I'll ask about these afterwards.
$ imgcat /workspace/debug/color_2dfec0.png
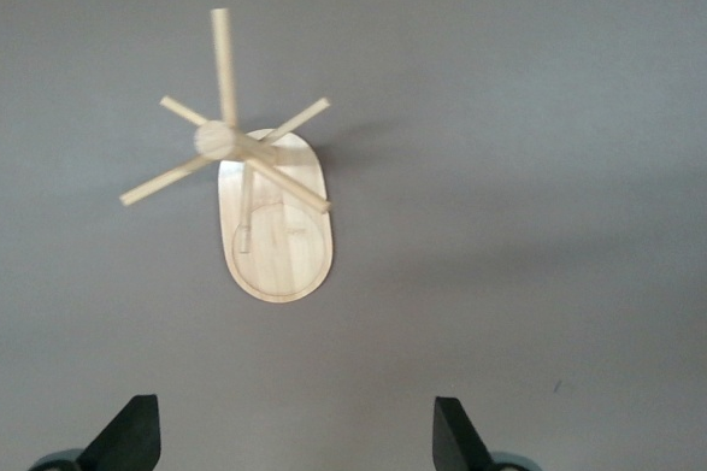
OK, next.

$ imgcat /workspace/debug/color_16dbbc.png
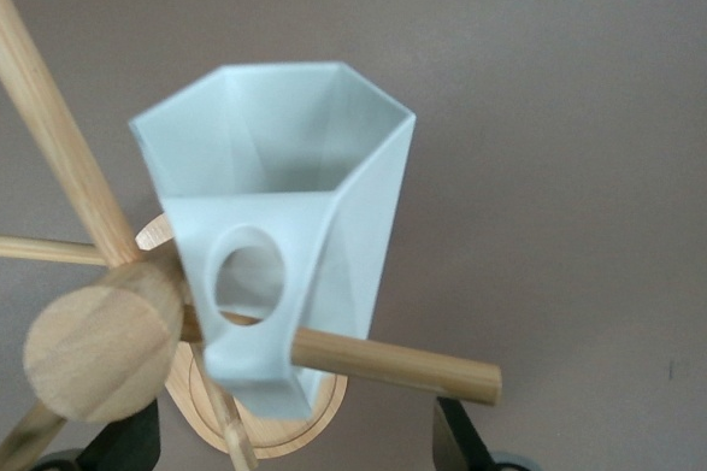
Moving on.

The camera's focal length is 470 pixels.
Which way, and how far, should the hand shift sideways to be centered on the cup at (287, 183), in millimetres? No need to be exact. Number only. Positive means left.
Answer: +4
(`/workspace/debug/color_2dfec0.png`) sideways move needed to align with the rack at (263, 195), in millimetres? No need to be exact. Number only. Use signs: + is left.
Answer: +68
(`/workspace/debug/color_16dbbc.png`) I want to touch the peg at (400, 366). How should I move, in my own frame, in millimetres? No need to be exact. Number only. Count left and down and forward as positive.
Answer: (-28, -40, -53)
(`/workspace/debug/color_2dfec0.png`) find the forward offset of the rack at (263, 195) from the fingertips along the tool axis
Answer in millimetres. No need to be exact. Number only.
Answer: 431
